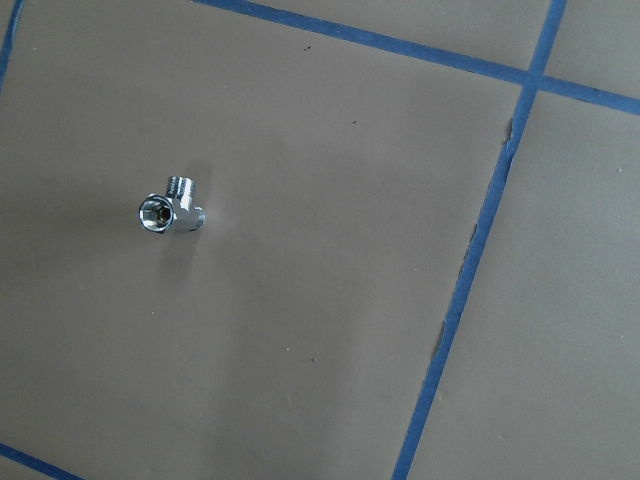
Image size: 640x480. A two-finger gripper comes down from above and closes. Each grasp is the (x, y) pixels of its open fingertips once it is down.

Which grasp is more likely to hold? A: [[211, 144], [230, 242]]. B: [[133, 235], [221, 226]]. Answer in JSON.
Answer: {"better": "B", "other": "misses"}

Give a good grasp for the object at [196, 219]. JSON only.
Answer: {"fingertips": [[130, 207], [222, 209]]}

